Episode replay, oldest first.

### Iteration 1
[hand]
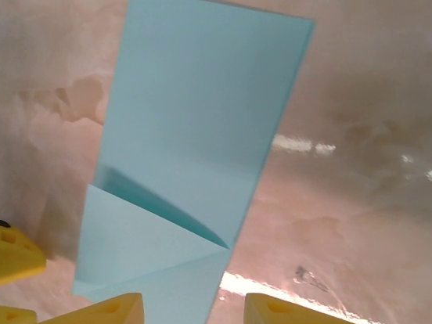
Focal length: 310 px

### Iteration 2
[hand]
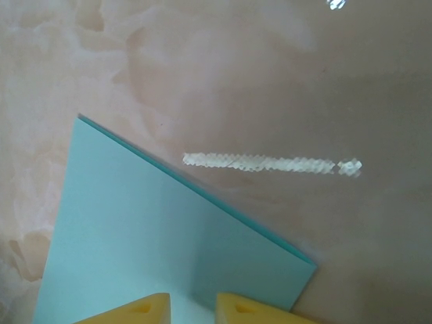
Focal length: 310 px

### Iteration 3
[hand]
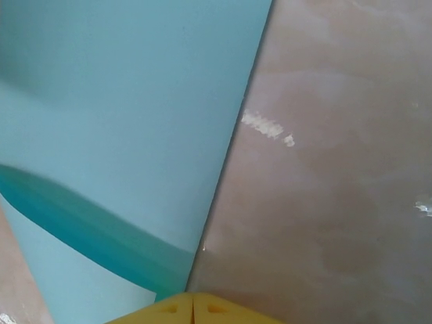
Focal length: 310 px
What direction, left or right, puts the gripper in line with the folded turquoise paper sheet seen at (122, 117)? left
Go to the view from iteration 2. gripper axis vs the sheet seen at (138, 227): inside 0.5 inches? no
